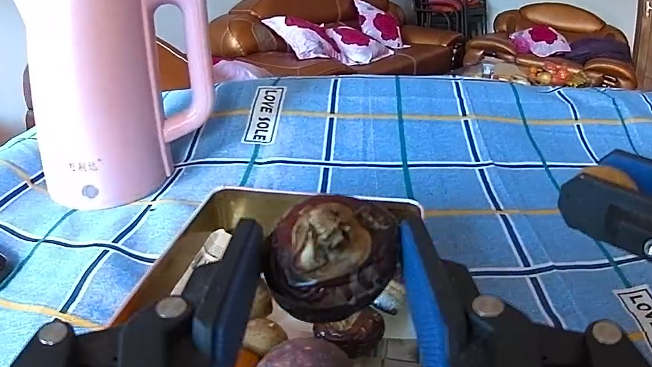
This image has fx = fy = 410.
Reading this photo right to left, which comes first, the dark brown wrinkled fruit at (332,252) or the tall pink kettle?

The dark brown wrinkled fruit

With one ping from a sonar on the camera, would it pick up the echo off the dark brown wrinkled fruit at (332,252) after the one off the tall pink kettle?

No

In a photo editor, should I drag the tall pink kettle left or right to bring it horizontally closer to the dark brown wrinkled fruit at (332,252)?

Right

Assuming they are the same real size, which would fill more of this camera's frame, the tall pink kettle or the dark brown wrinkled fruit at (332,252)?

The dark brown wrinkled fruit

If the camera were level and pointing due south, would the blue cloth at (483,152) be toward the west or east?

West

